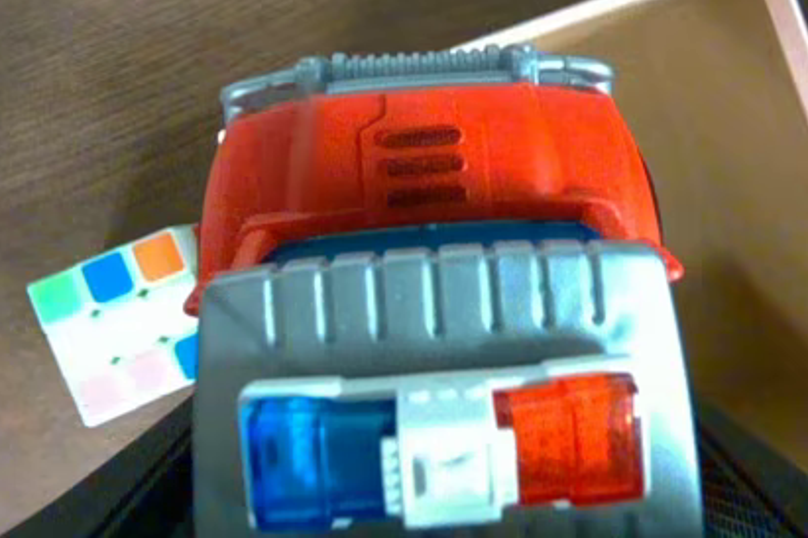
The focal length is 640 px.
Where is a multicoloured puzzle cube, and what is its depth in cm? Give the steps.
Location: (120, 330)
Opposite edges: (106, 252), (165, 393)
Size in pixels = √((165 - 106)² + (393 - 252)²) = 153 px
Physical size ≈ 5.6 cm
Depth = focal length × physical size / size in pixels = 640 × 5.6 / 153 = 23.4 cm
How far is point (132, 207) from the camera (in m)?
0.29
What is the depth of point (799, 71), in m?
0.21
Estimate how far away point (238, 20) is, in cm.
29.2
